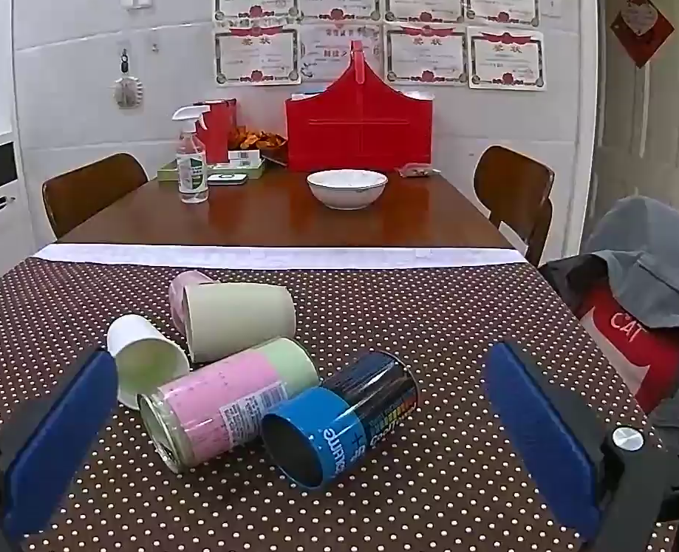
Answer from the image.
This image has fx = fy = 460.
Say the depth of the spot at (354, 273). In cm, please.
65.0 centimeters.
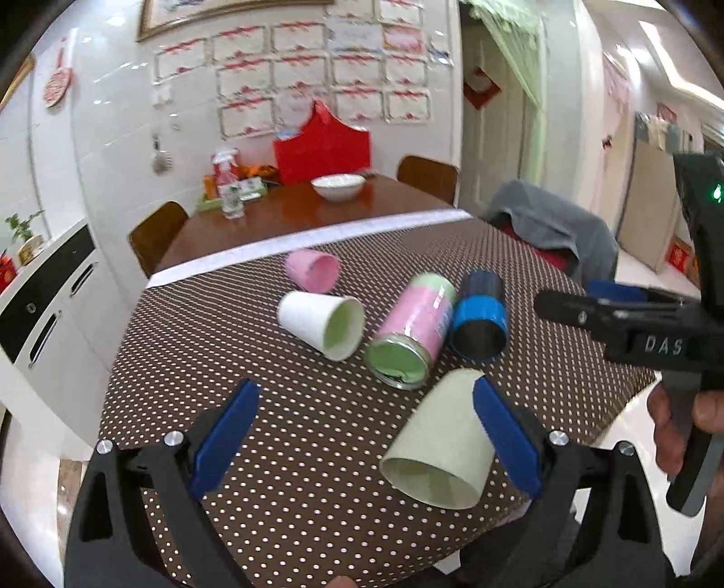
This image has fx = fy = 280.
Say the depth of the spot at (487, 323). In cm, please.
27.8 centimeters.
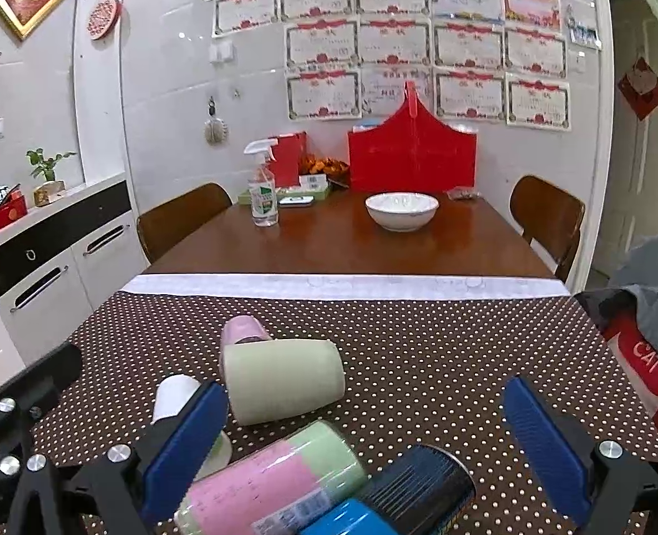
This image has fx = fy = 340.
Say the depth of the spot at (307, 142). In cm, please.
126.1 centimeters.
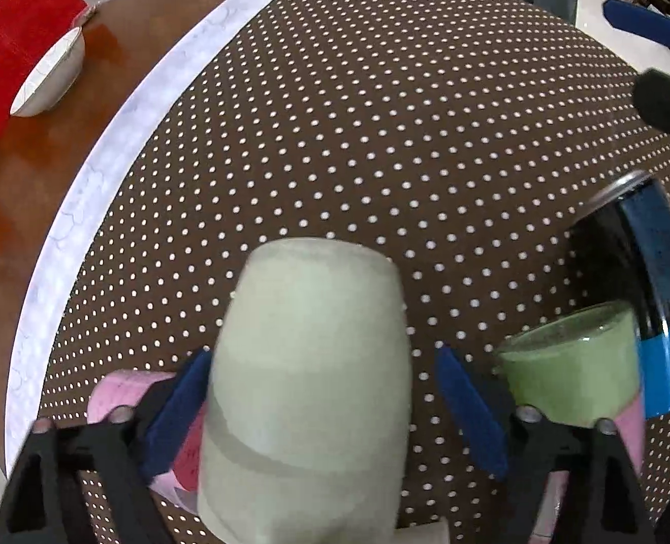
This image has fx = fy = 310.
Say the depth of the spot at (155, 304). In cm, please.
17.4 centimeters.
